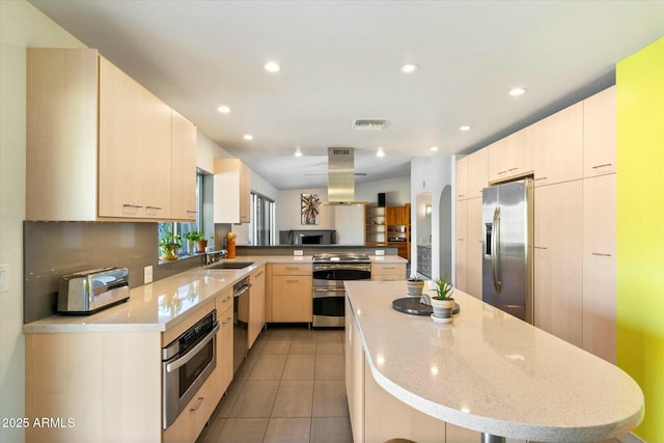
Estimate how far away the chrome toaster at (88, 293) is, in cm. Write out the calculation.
Endpoints: (56, 297), (129, 287)
Real span ≈ 37.5 cm
Apparent span = sqrt((129 - 56)^2 + (297 - 287)^2) = 74 px
Focal length ≈ 320 px
Depth = focal length * real span / apparent span = 320 * 37.5 / 74 = 162.2 cm
